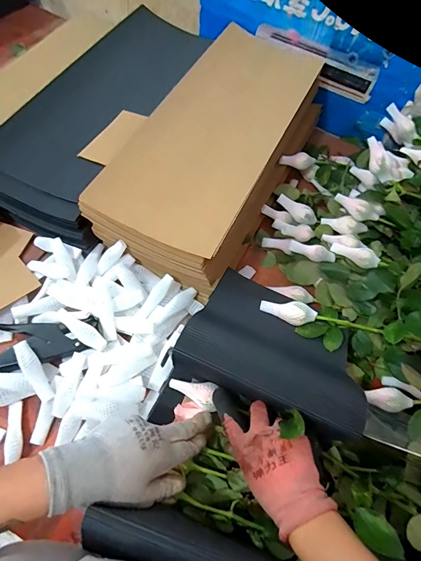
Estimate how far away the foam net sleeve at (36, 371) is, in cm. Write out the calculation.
Opposite edges: (17, 343), (51, 400)
Physical size ≈ 9.1 cm
Apparent size = √((51 - 17)² + (400 - 343)²) = 66 px
Focal length ≈ 350 px
Depth = focal length × physical size / apparent size = 350 × 9.1 / 66 = 48.3 cm
